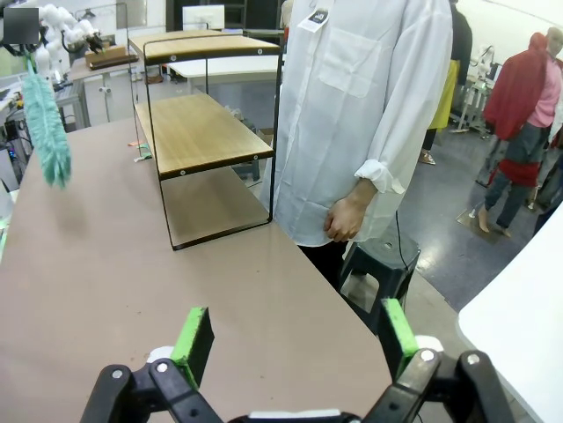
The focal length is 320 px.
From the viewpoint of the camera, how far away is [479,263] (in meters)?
1.810

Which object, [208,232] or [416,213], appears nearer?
[208,232]

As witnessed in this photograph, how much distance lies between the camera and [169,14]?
17.246ft

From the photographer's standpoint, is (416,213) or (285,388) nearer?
(285,388)

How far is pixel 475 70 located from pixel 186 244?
483.7 centimetres

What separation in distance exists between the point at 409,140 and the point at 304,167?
0.877 feet

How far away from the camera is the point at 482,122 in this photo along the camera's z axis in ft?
12.762

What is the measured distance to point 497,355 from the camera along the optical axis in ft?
1.353

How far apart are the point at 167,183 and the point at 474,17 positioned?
5145 mm

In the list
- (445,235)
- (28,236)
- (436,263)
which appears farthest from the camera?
(445,235)

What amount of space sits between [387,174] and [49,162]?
2.241ft

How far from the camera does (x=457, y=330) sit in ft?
1.545

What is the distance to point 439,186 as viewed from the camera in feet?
8.399

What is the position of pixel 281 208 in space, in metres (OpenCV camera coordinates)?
(-0.001, -0.031, 0.906)

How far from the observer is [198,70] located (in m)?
1.811

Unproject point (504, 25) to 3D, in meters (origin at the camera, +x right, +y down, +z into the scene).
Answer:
(3.304, -2.868, 3.209)

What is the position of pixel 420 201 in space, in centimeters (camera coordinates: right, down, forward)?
(110.2, -14.0, 234.6)

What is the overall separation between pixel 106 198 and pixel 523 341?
933 mm

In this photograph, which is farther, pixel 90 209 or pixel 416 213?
pixel 416 213

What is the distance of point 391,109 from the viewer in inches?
24.33

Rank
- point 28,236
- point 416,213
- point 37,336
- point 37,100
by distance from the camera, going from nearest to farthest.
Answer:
point 37,336
point 37,100
point 28,236
point 416,213

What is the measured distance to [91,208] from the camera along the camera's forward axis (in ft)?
2.107

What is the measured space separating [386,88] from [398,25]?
14.4cm
